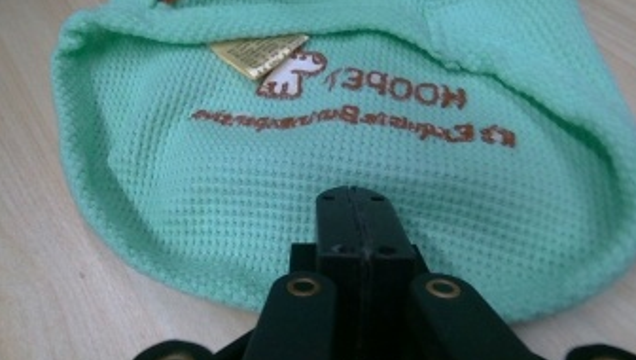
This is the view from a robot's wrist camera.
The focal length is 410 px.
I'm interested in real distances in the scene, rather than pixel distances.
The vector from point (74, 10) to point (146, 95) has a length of 3 in.
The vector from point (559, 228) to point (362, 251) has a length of 2 in.
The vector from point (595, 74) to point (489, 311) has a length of 4 in.
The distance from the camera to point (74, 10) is 7 in.
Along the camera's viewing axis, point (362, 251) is 3 in out.
